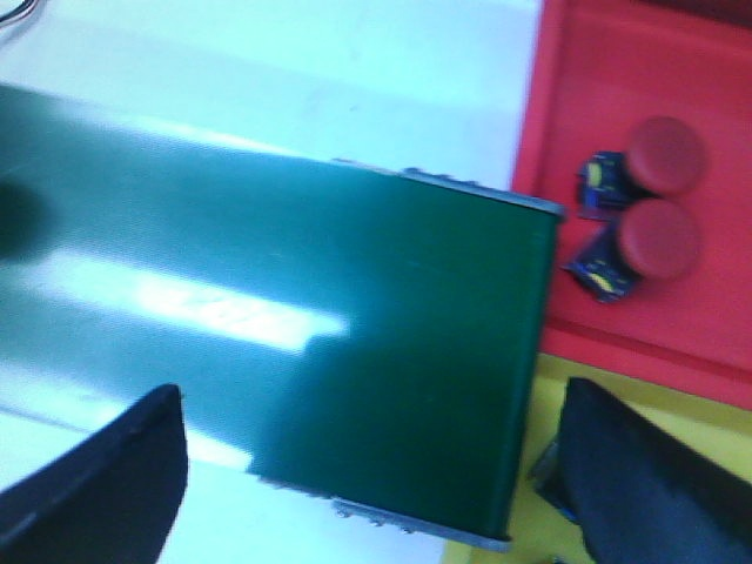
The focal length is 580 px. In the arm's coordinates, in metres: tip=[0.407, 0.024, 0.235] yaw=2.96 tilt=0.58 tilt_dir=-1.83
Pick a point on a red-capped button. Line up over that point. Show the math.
Red-capped button: pixel (659, 235)
Going straight down, the gripper lands at: (370, 411)
Offset right in the image: about 0.133 m
Offset up in the image: about 0.076 m
Image right, in the arm's axes = (cos(yaw), sin(yaw)) = (cos(2.96), sin(2.96)) = (-0.984, 0.181)
Image up, in the arm's axes = (-sin(yaw), cos(yaw)) = (-0.181, -0.984)
Move = offset right * image right + offset up * image up = 0.133 * (-0.984, 0.181) + 0.076 * (-0.181, -0.984) = (-0.145, -0.051) m
Target = tip + move = (0.407, 0.024) + (-0.145, -0.051) = (0.262, -0.027) m
Length of the move = sqrt((-0.145)^2 + (-0.051)^2) = 0.154 m
Lined up to begin with (within 0.02 m)? 0.154 >= 0.02, so no
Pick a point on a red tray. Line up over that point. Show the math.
Red tray: pixel (619, 64)
Going straight down, the gripper lands at: (370, 411)
Offset right in the image: about 0.161 m
Offset up in the image: about 0.205 m
Image right, in the arm's axes = (cos(yaw), sin(yaw)) = (cos(2.96), sin(2.96)) = (-0.984, 0.181)
Image up, in the arm's axes = (-sin(yaw), cos(yaw)) = (-0.181, -0.984)
Move = offset right * image right + offset up * image up = 0.161 * (-0.984, 0.181) + 0.205 * (-0.181, -0.984) = (-0.196, -0.173) m
Target = tip + move = (0.407, 0.024) + (-0.196, -0.173) = (0.211, -0.149) m
Length of the move = sqrt((-0.196)^2 + (-0.173)^2) = 0.261 m
Lined up to begin with (within 0.02 m)? 0.261 >= 0.02, so no
